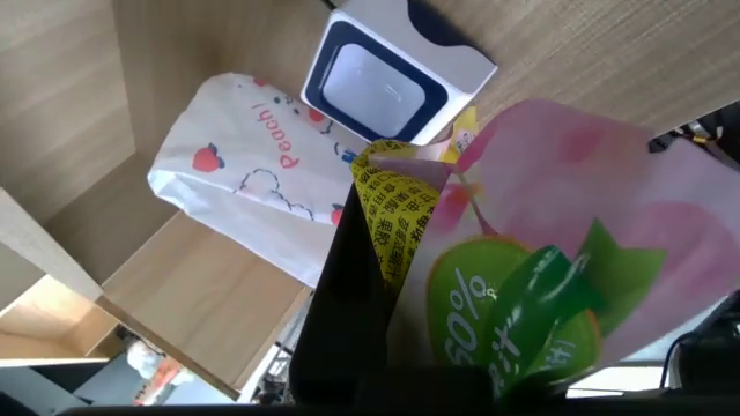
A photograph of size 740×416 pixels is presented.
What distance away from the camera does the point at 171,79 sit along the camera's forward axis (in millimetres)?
523

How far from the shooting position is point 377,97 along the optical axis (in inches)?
10.82

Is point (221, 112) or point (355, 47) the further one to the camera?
point (221, 112)

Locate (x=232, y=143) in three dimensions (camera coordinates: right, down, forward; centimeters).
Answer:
(-12.7, -6.1, 35.4)

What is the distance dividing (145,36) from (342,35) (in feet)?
1.24

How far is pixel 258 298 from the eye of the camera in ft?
2.58

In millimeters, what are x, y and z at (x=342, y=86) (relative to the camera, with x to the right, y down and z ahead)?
(-19, -91, 280)

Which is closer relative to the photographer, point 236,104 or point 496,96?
point 496,96

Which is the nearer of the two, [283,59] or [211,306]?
[283,59]

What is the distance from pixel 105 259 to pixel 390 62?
66.6 cm

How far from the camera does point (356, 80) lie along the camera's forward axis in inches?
10.66

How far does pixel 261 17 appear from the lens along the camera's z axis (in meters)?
0.36

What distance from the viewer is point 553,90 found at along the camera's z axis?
0.877 feet

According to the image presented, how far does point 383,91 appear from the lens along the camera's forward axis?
26.9 cm

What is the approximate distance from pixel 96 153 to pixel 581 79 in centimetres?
71.1

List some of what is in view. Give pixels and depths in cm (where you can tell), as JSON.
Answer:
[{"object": "pouch", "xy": [544, 277]}, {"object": "bag", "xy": [260, 172], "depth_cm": 34.7}, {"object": "scanner", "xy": [387, 78], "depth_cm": 25.8}]

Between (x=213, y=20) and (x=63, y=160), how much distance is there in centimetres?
36.9

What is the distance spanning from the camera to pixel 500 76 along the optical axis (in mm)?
281
